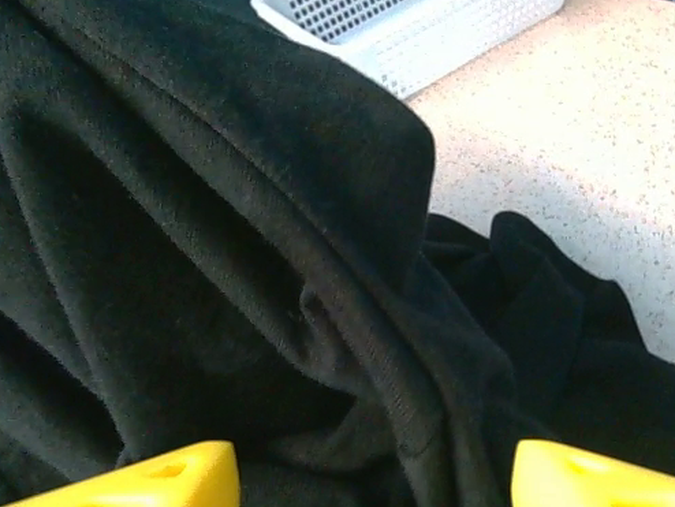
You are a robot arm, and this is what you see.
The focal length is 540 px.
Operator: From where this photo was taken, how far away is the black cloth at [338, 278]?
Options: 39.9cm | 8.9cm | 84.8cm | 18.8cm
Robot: 8.9cm
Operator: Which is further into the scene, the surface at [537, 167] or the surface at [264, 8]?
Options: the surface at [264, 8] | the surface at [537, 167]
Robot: the surface at [264, 8]
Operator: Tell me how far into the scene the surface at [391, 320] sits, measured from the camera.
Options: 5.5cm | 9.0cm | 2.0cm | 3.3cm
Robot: 9.0cm
